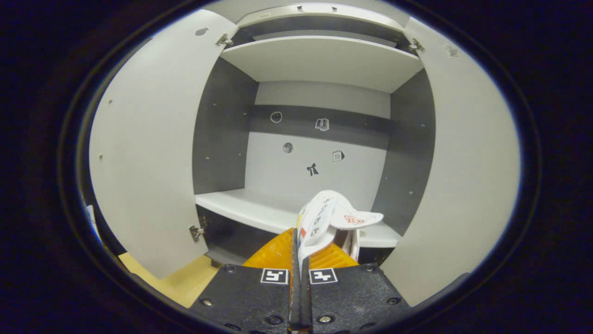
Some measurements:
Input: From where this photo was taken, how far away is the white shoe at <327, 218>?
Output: around 12.5 cm
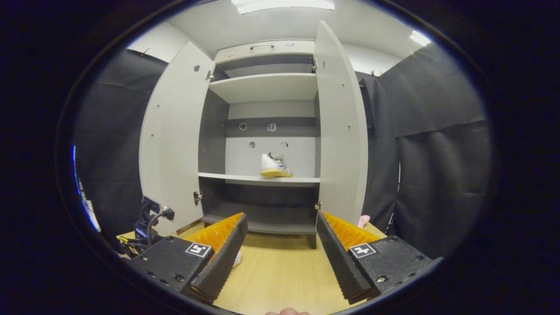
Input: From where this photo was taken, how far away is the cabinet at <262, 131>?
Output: around 73.3 cm
